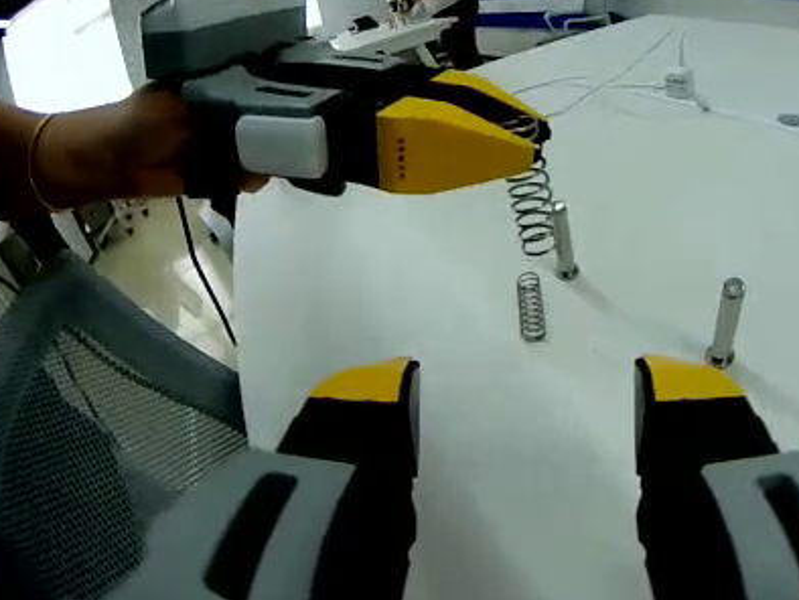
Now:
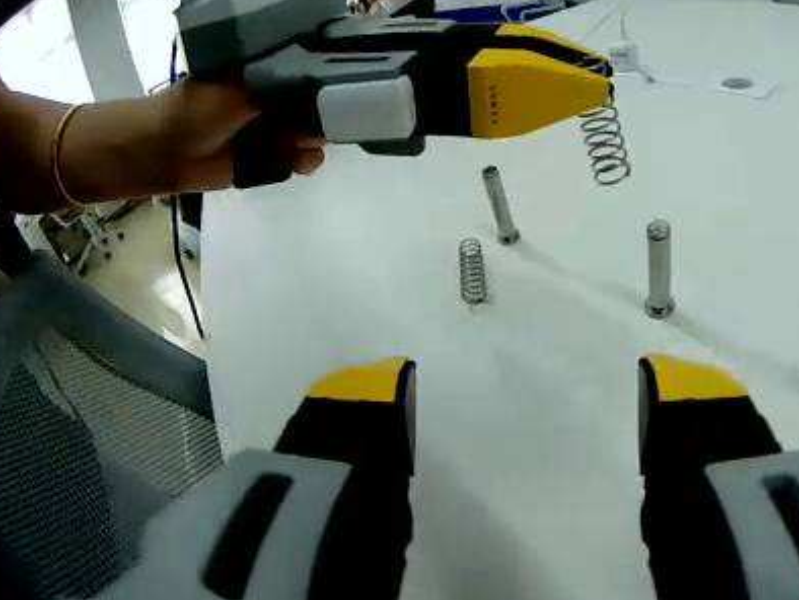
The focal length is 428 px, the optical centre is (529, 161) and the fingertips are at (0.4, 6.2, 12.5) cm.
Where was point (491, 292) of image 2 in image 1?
[548, 330]
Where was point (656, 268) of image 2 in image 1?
[724, 323]
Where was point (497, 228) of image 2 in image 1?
[557, 261]
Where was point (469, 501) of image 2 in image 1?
[494, 531]
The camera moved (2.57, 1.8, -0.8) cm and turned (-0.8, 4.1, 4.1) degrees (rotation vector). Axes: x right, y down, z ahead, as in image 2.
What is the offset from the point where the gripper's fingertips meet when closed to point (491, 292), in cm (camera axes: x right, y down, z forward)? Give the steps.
In image 1: (548, 330)
Lens distortion: too large to triangulate
Depth ≈ 26.1 cm
Right of the camera ≈ -2.4 cm
Down from the camera ≈ 8.3 cm
From the fingertips = (right, down, depth) − fingertips = (-2.4, 8.3, 26.1) − (0.4, 6.2, 12.5) = (-2.8, 2.1, 13.6) cm
Between the fingers? no
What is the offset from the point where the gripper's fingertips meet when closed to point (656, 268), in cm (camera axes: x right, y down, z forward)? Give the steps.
In image 1: (724, 323)
Lens distortion: too large to triangulate
Depth ≈ 20.0 cm
Right of the camera ≈ 6.3 cm
Down from the camera ≈ 5.3 cm
From the fingertips = (right, down, depth) − fingertips = (6.3, 5.3, 20.0) − (0.4, 6.2, 12.5) = (5.9, -0.9, 7.5) cm
Between the fingers? no
